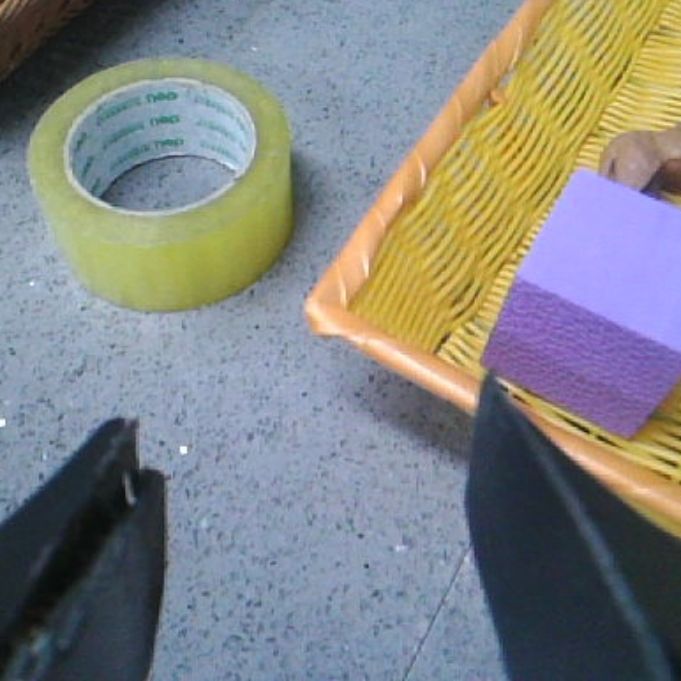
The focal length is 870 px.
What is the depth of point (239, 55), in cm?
47.8
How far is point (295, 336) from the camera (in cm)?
36.5
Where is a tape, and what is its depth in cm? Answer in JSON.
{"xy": [170, 258], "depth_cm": 34.6}
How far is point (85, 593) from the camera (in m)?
0.086
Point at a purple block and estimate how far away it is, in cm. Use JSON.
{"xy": [606, 314], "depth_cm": 28.0}
